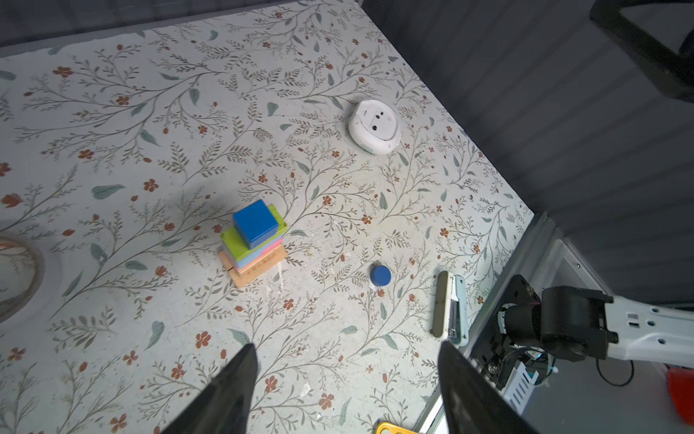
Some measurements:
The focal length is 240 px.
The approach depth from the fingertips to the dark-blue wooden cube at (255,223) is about 13.8 cm.
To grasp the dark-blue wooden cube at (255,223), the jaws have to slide left.
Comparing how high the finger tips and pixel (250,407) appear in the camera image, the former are higher.
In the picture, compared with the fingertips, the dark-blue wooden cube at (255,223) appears higher.
